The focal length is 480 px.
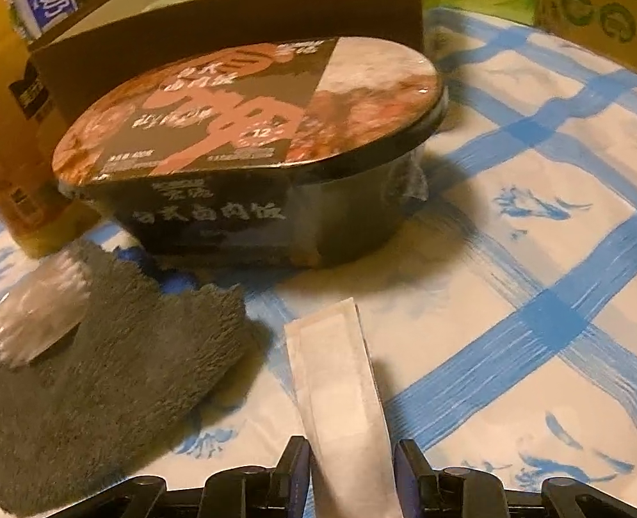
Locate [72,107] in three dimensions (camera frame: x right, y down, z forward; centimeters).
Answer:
(-20.5, -13.3, 35.0)

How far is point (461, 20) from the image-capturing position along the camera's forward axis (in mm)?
455

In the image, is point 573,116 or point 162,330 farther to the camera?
point 573,116

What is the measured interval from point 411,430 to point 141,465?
12.4cm

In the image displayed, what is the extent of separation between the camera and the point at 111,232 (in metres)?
0.317

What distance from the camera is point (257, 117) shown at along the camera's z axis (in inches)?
8.17

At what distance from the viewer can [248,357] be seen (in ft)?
0.733

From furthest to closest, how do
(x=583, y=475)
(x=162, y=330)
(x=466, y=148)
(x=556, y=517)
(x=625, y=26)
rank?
(x=625, y=26), (x=466, y=148), (x=162, y=330), (x=583, y=475), (x=556, y=517)

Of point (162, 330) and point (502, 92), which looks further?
point (502, 92)

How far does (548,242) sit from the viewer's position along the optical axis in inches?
9.29

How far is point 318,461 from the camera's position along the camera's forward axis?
142 millimetres

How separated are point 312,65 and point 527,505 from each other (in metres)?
0.223

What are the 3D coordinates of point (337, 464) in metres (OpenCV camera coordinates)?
(0.005, 0.064, 0.139)

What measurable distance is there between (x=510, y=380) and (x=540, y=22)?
16.67 inches

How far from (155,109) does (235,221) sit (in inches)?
3.09

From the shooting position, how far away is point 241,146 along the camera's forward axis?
0.633 feet

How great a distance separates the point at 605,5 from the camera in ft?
1.137

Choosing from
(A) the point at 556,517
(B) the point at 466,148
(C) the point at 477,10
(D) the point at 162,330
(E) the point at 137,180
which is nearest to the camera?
(A) the point at 556,517

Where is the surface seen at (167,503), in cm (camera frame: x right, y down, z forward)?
(-3.3, 5.0, 8.8)

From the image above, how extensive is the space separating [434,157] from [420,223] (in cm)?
6.3

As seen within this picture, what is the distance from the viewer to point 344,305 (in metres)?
0.171

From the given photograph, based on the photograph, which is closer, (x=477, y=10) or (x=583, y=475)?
(x=583, y=475)

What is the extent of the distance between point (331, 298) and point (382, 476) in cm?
11.4
